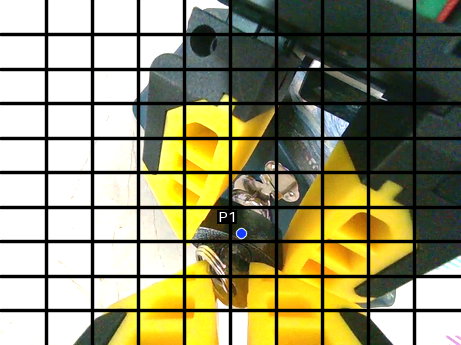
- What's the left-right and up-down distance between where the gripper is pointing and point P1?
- Move 0.3 centimeters right and 1.7 centimeters up to align with point P1.
